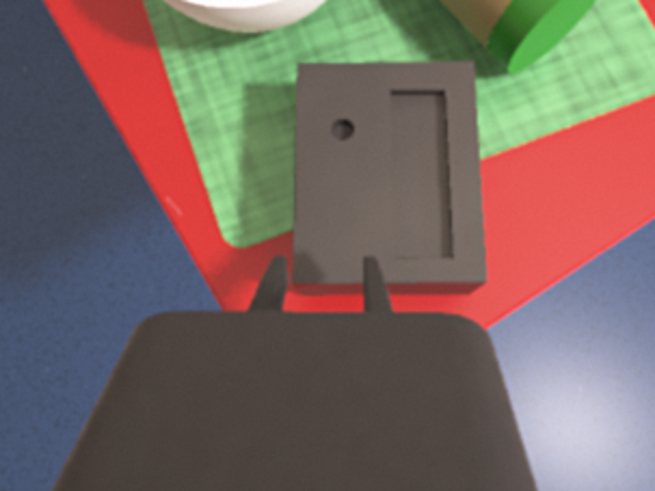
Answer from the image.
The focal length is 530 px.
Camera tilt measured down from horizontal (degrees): 76
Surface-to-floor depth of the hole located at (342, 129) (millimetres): 6
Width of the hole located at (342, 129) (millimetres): 10
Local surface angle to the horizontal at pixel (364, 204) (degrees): 0
